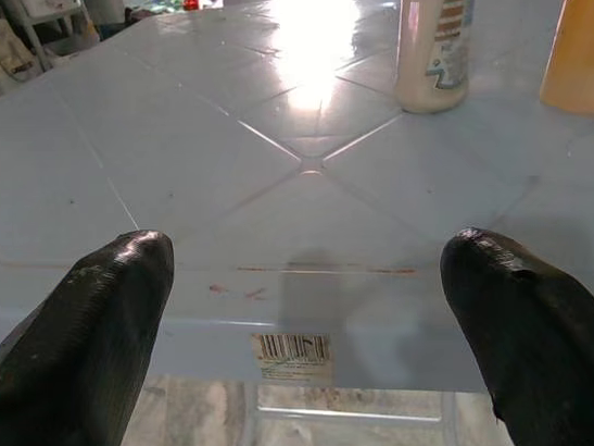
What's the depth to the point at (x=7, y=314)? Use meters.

about 0.198 meters

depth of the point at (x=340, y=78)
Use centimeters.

about 40.7 centimeters

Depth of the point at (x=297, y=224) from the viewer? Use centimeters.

about 22.7 centimeters

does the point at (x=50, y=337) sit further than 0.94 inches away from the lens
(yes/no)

yes

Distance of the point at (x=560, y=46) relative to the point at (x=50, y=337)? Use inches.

about 13.1 inches

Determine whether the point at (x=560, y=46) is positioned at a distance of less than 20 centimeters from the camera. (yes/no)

no

